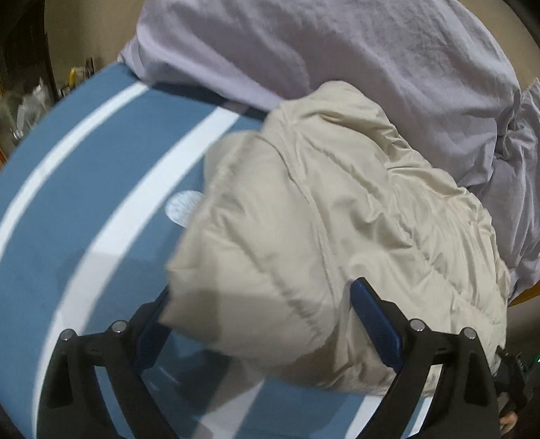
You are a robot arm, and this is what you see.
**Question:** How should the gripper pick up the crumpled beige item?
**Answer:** Pinch a fold gently and lift slowly

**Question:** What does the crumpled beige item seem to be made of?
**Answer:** Soft fabric

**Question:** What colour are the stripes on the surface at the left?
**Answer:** White

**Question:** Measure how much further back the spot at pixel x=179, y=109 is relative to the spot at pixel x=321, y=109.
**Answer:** about 5.4 cm

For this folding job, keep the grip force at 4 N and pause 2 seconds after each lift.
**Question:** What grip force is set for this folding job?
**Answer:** 4 N

